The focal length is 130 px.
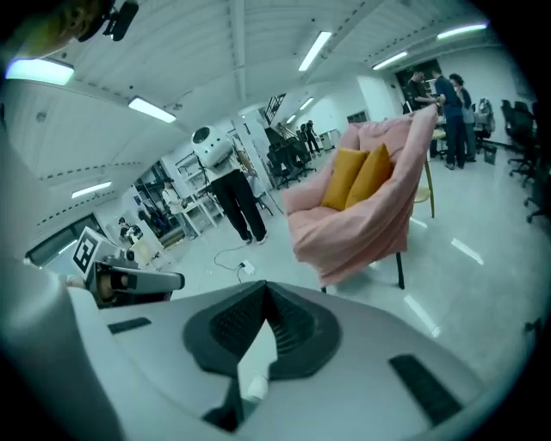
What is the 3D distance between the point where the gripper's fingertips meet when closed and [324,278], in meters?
0.573

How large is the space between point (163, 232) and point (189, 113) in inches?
167.35

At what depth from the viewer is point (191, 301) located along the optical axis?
2.75 inches

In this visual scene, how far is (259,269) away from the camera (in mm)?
1234

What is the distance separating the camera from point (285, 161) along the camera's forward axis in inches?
122.50

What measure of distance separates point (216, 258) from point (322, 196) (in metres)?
1.640

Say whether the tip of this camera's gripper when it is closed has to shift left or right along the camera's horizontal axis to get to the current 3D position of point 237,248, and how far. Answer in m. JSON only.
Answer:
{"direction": "left", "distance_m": 0.429}

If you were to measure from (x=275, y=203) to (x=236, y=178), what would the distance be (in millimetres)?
1519

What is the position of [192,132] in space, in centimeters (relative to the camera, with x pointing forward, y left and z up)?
(326.5, 233.7, 269.5)

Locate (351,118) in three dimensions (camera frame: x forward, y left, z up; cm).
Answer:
(321.6, -275.8, 331.7)

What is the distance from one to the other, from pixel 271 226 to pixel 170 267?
2202mm

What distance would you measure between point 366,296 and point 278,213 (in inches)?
70.73

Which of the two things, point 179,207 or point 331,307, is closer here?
point 331,307

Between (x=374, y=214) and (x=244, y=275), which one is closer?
(x=374, y=214)

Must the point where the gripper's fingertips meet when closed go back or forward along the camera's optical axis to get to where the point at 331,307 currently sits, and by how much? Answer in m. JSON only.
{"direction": "back", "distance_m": 0.039}

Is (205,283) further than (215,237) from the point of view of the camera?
No

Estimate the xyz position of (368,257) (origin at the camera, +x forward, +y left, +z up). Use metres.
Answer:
(0.449, -0.413, -0.157)

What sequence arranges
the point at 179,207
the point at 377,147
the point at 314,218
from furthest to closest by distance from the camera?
1. the point at 179,207
2. the point at 314,218
3. the point at 377,147

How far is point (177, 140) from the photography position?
3175 mm

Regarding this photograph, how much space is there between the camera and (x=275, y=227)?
1859 mm

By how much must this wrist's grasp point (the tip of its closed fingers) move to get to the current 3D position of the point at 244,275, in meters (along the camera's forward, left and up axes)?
(1.134, 0.224, -0.513)

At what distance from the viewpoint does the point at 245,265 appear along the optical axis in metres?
1.343

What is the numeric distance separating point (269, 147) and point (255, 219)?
7.329 feet

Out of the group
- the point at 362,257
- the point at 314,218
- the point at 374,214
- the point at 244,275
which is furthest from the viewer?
the point at 244,275

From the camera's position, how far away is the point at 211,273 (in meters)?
1.502

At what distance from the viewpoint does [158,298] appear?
0.126 metres

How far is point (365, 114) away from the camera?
271.5 cm
